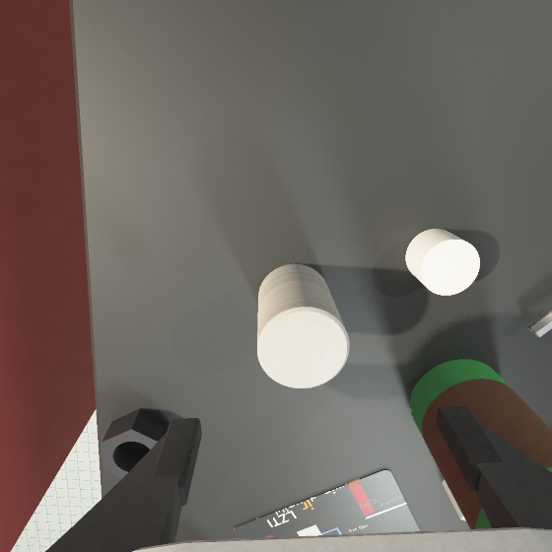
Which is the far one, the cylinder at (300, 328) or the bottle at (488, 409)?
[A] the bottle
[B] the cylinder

A

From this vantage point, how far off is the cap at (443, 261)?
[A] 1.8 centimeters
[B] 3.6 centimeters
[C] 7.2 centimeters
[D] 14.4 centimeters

D

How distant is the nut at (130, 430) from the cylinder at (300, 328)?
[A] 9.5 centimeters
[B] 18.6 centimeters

A

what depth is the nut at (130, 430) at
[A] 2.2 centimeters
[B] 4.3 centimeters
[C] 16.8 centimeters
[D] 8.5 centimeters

C

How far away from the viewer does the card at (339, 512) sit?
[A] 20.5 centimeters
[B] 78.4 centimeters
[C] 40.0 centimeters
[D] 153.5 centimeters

A

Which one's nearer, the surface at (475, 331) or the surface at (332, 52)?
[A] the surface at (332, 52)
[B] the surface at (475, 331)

A

